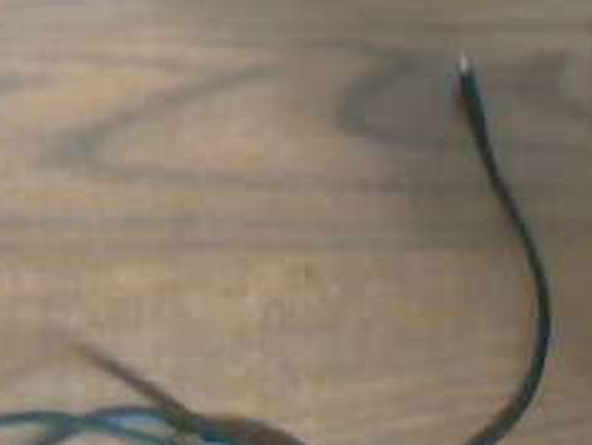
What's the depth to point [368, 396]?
It's about 35.2 centimetres away.
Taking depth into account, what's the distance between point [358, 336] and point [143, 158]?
About 13.1 centimetres, straight-line.
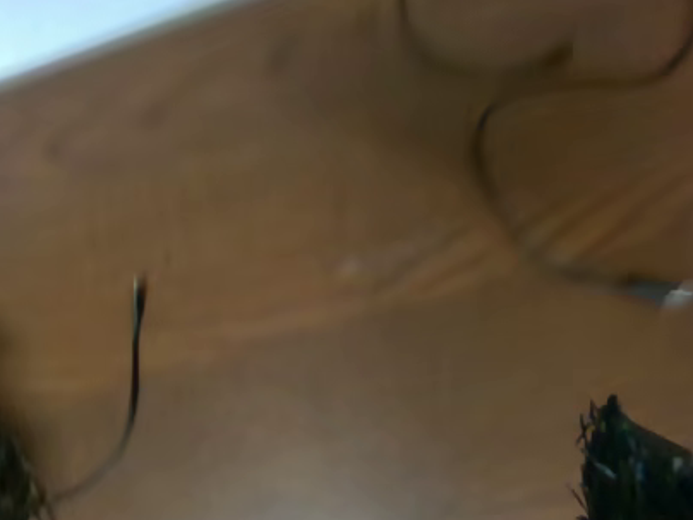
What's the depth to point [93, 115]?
It's about 54.9 centimetres away.
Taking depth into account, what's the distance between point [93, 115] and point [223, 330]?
About 27.0 centimetres, straight-line.
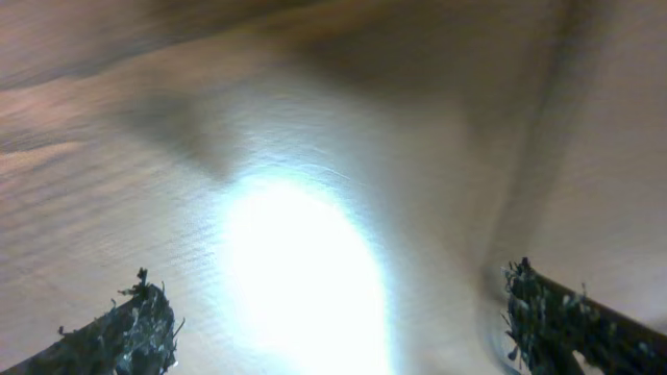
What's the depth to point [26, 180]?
It's about 12.6 centimetres away.
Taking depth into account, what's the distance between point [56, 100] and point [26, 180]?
About 3.5 centimetres, straight-line.
